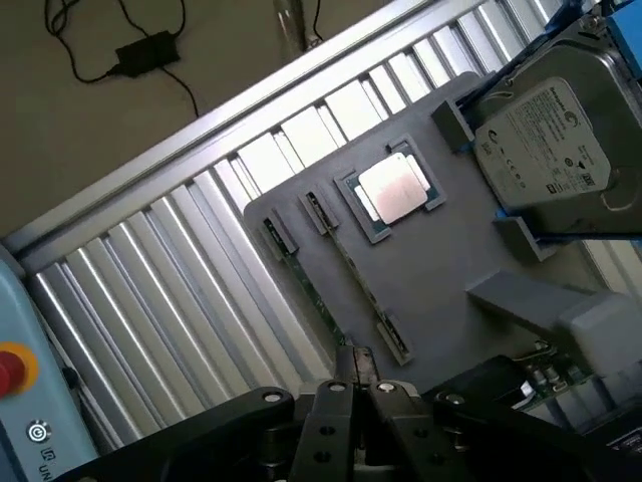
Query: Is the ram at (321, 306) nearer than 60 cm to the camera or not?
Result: yes
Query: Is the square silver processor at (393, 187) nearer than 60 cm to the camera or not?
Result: yes
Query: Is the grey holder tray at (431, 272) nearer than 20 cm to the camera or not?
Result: no
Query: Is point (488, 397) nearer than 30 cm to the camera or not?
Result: yes
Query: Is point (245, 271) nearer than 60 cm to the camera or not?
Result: yes
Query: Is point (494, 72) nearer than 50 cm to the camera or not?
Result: yes
